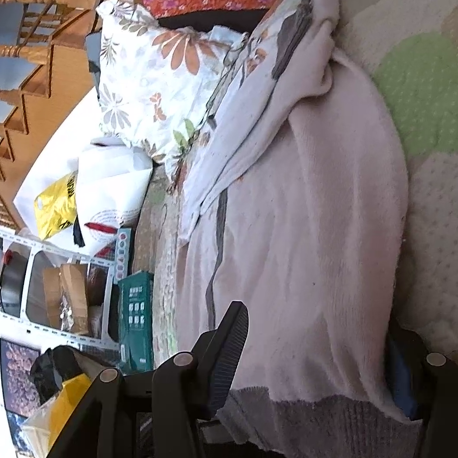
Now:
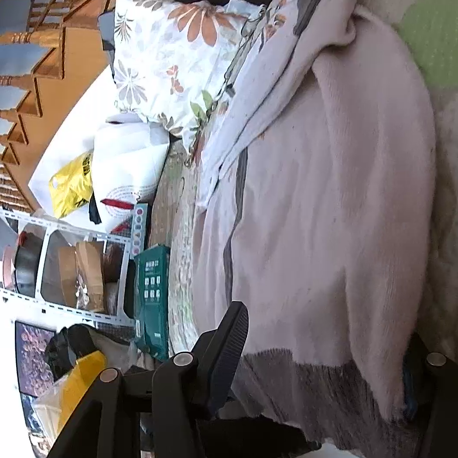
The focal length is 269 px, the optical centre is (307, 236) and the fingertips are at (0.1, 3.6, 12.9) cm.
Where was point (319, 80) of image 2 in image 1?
[295, 134]
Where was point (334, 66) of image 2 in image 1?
[310, 119]
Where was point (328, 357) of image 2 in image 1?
[302, 395]
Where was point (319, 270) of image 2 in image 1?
[293, 322]
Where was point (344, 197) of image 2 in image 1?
[323, 262]
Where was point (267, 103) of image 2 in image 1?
[246, 146]
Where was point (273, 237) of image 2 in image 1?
[251, 285]
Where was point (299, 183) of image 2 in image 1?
[275, 235]
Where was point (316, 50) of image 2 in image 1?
[292, 101]
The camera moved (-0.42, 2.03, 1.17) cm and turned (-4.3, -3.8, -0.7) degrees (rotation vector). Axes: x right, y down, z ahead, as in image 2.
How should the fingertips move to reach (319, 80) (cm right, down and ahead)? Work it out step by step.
In image 1: (295, 134)
Lens distortion: too large to triangulate
Depth ≈ 15.8 cm
Right of the camera ≈ 0.7 cm
Down from the camera ≈ -10.4 cm
From the fingertips = (right, down, depth) - fingertips = (0.7, -10.4, 15.8) - (0.1, 3.6, 12.9) = (0.6, -14.0, 2.9) cm
If I closed now, would that point be between the fingertips? no
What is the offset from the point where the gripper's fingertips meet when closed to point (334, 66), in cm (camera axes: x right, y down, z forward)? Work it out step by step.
In image 1: (310, 119)
Lens distortion: too large to triangulate
Depth ≈ 15.0 cm
Right of the camera ≈ 1.7 cm
Down from the camera ≈ -11.2 cm
From the fingertips = (right, down, depth) - fingertips = (1.7, -11.2, 15.0) - (0.1, 3.6, 12.9) = (1.6, -14.8, 2.1) cm
If I closed now, would that point be between the fingertips? no
